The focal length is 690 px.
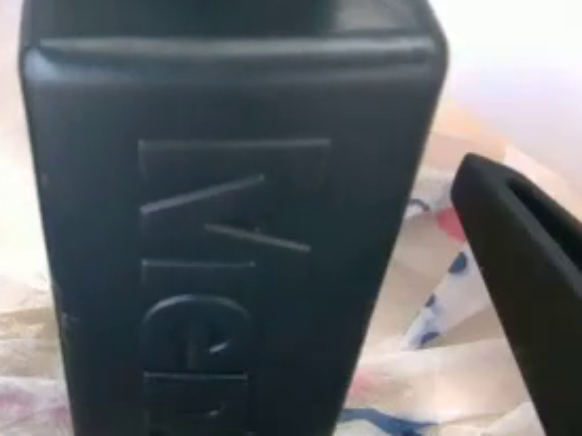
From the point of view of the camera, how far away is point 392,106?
0.183ft

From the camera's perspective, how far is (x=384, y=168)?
6.0 cm

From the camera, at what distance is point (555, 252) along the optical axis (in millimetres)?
106

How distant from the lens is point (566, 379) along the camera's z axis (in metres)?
0.101

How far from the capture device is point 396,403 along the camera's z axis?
142mm

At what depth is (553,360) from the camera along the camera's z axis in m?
0.104

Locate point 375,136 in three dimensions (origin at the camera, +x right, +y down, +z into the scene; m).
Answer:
(0.006, -0.006, 0.058)

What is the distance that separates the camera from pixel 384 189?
0.201ft

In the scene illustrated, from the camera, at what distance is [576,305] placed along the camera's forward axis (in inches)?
3.87

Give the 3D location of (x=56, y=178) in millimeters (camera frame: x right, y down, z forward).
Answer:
(-19, -3, 54)

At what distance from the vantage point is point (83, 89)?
0.163ft
